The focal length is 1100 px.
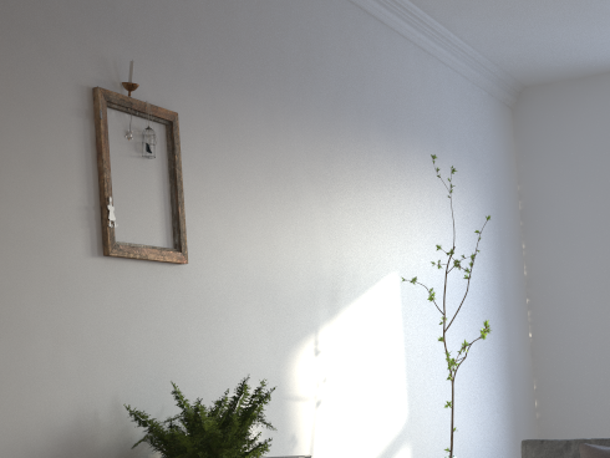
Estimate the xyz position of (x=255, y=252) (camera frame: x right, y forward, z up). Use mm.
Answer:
(-168, 3835, -81)

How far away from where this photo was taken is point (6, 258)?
2.74 m

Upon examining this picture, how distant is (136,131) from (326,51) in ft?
4.83

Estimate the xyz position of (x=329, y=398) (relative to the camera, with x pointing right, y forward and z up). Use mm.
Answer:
(92, 4199, -651)

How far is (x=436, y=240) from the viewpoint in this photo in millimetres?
5484

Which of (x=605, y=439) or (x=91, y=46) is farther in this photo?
(x=605, y=439)

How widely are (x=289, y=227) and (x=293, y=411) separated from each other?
2.22 ft

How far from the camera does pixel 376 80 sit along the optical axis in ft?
16.5

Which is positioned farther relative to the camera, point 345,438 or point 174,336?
point 345,438

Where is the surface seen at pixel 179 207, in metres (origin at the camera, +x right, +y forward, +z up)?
(-0.38, 3.41, 0.06)

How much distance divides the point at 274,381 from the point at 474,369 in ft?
7.25

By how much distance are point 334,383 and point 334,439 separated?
217mm

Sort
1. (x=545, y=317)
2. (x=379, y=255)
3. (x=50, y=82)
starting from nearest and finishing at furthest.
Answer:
(x=50, y=82), (x=379, y=255), (x=545, y=317)

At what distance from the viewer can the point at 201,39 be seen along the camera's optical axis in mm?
3694

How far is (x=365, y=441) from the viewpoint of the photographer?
445 centimetres

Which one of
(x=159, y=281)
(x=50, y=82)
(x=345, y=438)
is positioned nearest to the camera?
(x=50, y=82)

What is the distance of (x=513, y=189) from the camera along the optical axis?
6.85m

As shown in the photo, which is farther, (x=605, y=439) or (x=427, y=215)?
(x=427, y=215)

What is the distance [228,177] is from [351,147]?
1063 mm

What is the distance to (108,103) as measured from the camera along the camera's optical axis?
10.4ft

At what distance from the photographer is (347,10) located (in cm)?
483

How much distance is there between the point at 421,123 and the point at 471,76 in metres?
0.91

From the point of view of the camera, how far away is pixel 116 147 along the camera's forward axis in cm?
320
